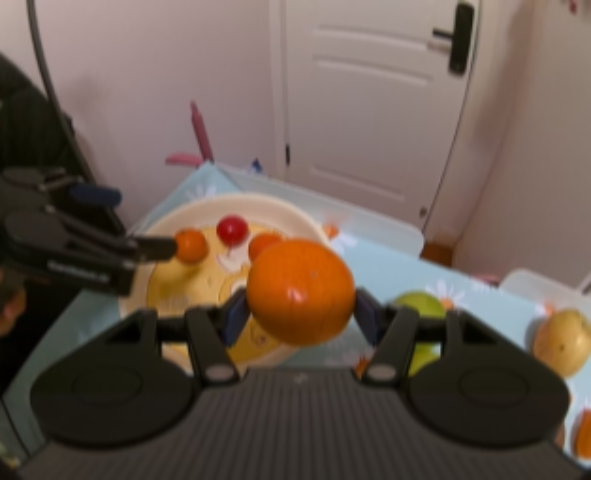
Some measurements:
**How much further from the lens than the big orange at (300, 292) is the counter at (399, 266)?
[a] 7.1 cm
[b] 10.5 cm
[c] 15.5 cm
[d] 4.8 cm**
c

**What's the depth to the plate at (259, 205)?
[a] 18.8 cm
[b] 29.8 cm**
b

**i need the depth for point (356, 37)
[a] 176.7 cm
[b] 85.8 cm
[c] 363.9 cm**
b

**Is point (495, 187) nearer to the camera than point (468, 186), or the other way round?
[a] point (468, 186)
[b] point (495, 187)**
b

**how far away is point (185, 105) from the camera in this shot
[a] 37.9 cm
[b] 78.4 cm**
b

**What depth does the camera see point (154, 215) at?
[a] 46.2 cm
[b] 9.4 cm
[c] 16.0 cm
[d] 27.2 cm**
d

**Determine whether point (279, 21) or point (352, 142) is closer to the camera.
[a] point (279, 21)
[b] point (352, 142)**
a

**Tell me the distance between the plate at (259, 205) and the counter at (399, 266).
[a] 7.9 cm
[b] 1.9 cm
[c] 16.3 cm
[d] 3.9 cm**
c

